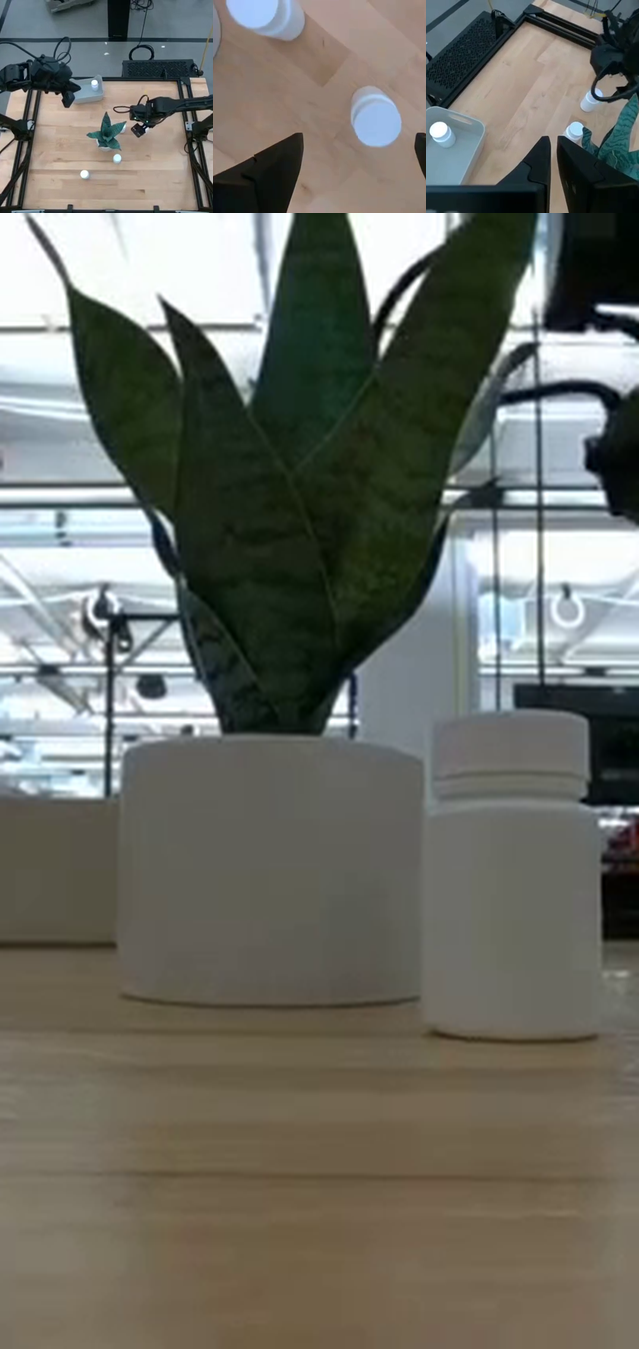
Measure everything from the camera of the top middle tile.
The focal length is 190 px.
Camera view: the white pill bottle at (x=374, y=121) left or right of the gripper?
right
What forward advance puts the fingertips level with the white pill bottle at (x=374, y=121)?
approx. 1.3 in
